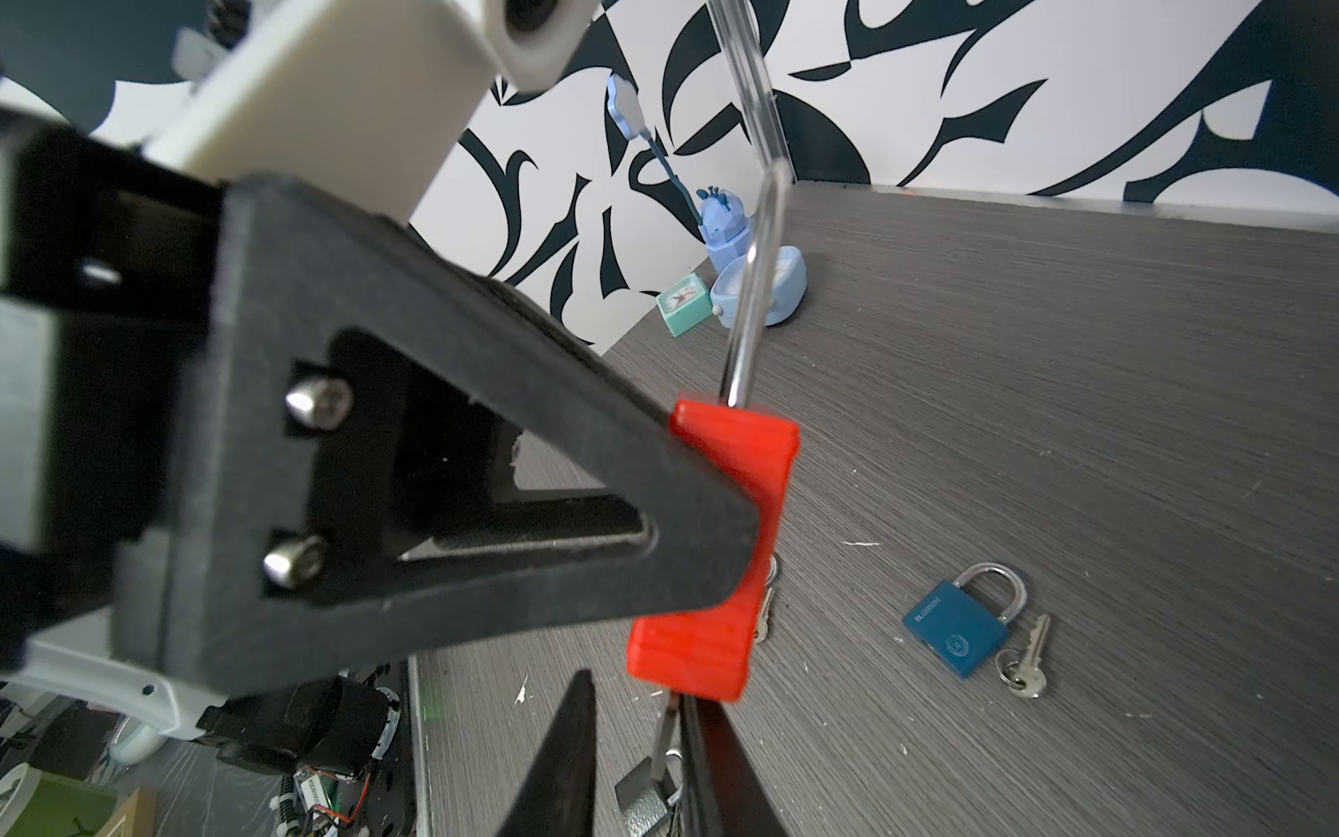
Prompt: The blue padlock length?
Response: ~6.3 centimetres.

